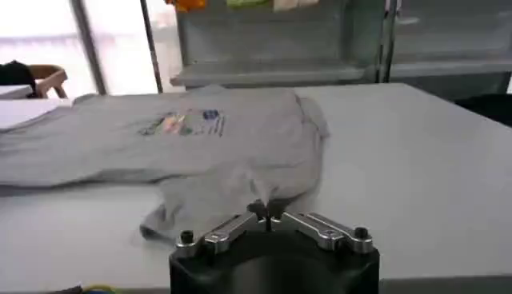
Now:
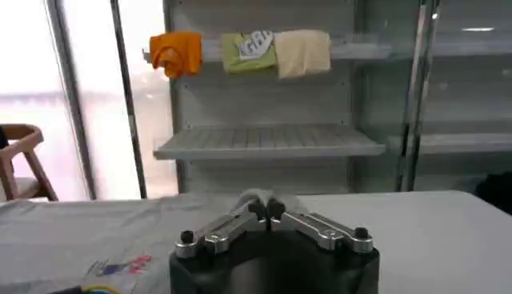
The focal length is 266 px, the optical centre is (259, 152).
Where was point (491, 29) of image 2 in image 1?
out of view
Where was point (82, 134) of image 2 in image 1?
[98, 73]
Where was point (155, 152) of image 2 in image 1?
[172, 79]
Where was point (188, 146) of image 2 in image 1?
[198, 74]
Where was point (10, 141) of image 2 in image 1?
[36, 80]
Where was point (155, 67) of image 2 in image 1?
[167, 3]
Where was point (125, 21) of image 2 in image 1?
out of view
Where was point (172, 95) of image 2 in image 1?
[180, 33]
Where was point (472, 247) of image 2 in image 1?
[387, 102]
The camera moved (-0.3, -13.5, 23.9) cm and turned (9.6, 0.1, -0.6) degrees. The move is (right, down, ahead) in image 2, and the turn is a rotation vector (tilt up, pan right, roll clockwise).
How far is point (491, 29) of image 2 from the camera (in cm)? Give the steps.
In image 1: out of view, so can't triangulate
Estimated depth ≈ 122.9 cm
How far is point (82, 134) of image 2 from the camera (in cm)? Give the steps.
In image 1: (98, 73)
Lens distortion: small
Without the rotation = (98, 73) rotated by (-9.6, -0.1, 0.6) degrees = (104, 118)
Disparity in x = 104 - 82 = 22 px
Pixels from centre = 104 - 259 = -155 px
Depth = (focal length × move right - pixels from centre × move ahead) / disparity = (266 × (-0.3) - (-155) × 23.9) / 22 = (-79.8 - (-3704.5)) / 22 = 3624.7 / 22 = 164.8 cm
